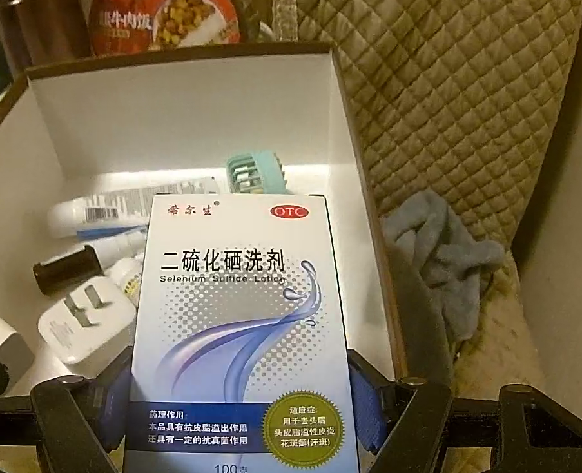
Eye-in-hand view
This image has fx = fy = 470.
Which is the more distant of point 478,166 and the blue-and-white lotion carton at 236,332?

point 478,166

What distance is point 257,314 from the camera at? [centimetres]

12.6

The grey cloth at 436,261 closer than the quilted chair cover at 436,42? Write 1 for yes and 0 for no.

0

